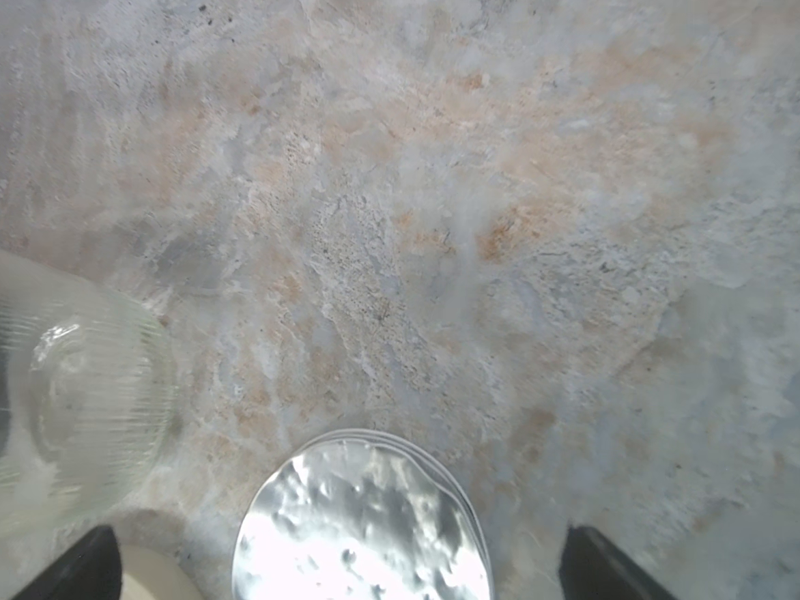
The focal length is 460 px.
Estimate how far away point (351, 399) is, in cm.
16.5
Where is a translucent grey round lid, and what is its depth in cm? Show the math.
Location: (364, 586)
Opposite edges: (233, 565), (489, 565)
Span in the image = 489 - 233 = 256 px
True span ≈ 8.2 cm
Depth = focal length × true span / span in the image = 460 × 8.2 / 256 = 14.7 cm
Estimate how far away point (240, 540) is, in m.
0.153
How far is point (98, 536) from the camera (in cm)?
8.9
